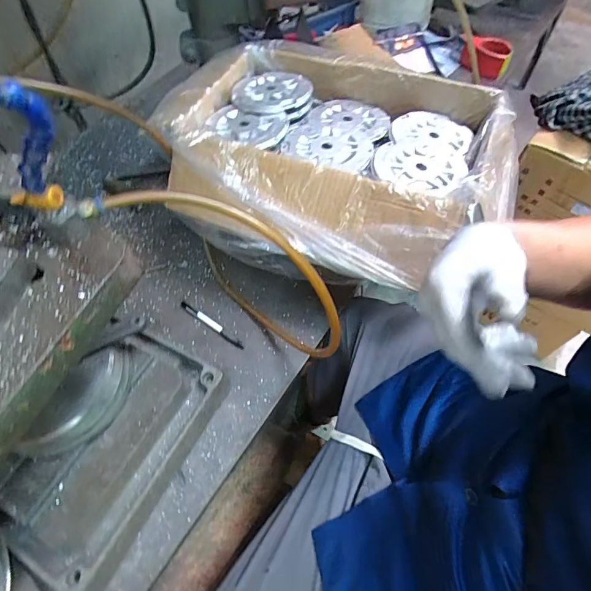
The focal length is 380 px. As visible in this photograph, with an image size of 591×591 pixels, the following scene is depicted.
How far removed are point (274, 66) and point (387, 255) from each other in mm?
427

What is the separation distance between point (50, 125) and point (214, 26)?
67.5 centimetres

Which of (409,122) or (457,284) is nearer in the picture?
(457,284)

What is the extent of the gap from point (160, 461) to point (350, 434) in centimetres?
25.2

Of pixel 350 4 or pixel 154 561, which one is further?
pixel 350 4

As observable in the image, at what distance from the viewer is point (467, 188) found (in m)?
0.473

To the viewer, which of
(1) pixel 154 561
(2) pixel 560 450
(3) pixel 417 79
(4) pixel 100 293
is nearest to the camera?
(2) pixel 560 450

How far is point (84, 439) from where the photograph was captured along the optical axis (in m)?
0.480

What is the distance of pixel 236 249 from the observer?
579 millimetres

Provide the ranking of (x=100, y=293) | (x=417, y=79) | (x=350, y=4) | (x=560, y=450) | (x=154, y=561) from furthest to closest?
(x=350, y=4) > (x=417, y=79) > (x=154, y=561) > (x=100, y=293) > (x=560, y=450)

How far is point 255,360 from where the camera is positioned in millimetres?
612

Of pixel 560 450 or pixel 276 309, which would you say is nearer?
pixel 560 450

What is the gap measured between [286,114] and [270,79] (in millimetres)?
97

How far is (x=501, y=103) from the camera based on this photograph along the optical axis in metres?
0.568

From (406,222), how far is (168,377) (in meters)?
0.380

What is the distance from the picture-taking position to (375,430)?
0.511 metres

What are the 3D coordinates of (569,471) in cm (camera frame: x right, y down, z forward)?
(17.0, 10.9, 23.9)

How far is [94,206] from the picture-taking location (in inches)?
13.32

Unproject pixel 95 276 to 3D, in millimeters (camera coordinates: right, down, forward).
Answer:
(-166, -16, 320)

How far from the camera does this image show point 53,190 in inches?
12.19

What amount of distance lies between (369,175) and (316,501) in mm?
429

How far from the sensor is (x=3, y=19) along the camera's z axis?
0.840 meters

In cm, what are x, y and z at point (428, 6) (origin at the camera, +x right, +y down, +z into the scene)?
(34.5, -75.2, 100.1)
